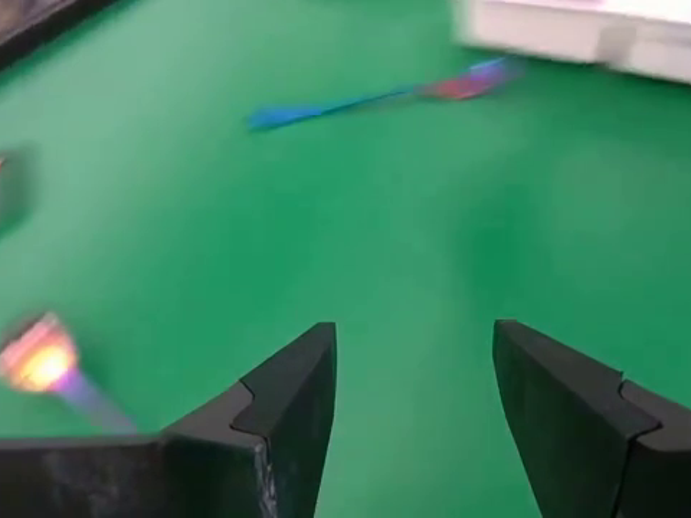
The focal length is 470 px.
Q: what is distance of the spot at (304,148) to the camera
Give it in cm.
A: Maybe 32.6 cm.
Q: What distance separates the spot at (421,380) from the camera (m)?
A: I'd say 0.222 m.
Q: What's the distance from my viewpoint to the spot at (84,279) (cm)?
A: Close to 27.6 cm.
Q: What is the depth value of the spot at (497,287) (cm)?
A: I'd say 24.8 cm.
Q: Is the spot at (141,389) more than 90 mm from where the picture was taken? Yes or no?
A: yes
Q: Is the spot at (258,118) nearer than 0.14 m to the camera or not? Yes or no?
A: no
